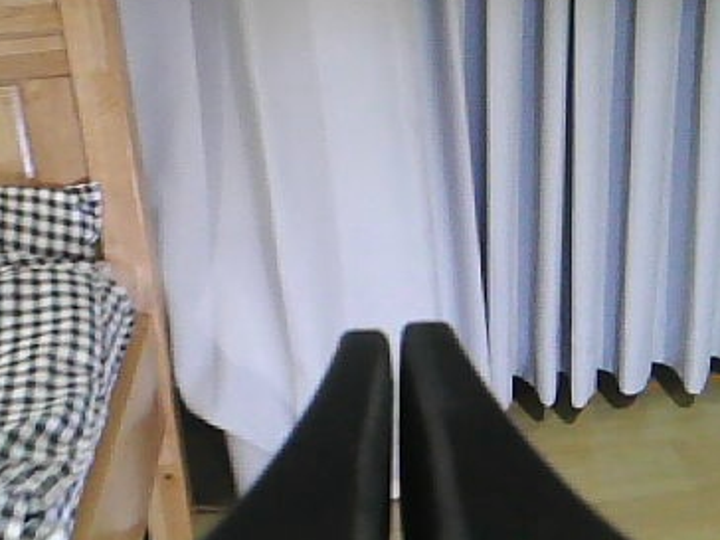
The camera's distance to the spot at <535, 317> comes out to 1.68 m.
Along the camera's viewing axis, the spot at <570, 497> is 0.08 m out.
The spot at <521, 206> has a depth from the camera of 1.59 m.
